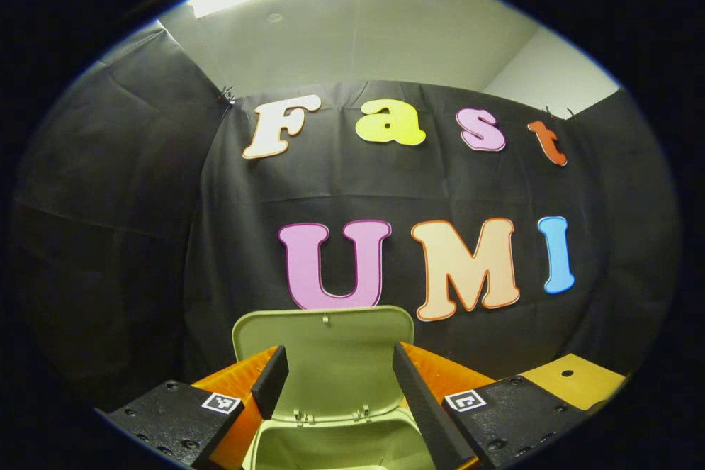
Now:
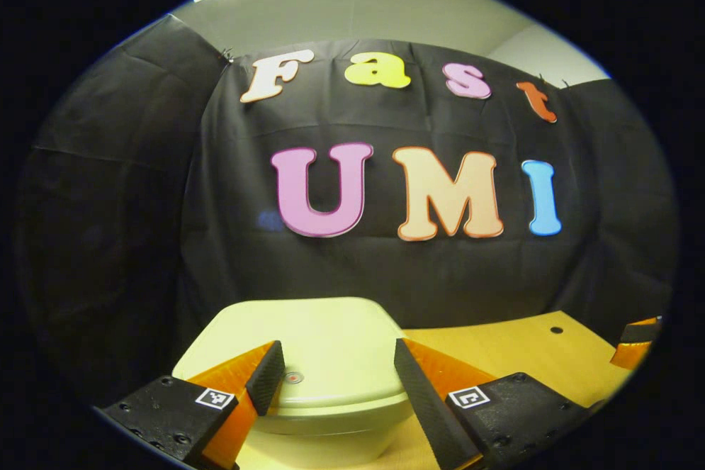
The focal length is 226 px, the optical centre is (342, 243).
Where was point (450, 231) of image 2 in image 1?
[469, 307]
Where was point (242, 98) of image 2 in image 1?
[245, 153]
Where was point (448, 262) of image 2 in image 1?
[465, 334]
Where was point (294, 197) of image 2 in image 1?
[306, 278]
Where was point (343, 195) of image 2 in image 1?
[359, 279]
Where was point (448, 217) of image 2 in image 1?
[466, 294]
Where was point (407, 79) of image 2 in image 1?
[421, 134]
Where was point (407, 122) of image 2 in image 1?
[424, 189]
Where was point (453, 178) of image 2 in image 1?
[472, 252]
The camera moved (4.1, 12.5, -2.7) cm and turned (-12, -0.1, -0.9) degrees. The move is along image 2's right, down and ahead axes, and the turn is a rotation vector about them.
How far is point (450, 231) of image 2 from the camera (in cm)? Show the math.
Same point in image 1: (469, 307)
Lens distortion: too large to triangulate
Depth ≈ 59.2 cm
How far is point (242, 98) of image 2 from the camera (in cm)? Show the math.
Same point in image 1: (245, 153)
Lens distortion: too large to triangulate
Depth ≈ 61.4 cm
